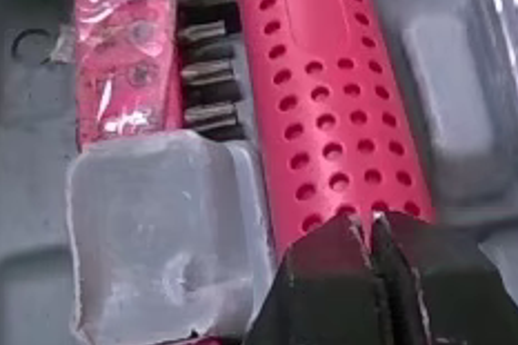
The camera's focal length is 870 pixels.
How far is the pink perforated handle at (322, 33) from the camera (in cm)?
13.1
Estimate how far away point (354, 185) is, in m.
0.12
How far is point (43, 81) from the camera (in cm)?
14.2
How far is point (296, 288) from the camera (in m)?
0.08
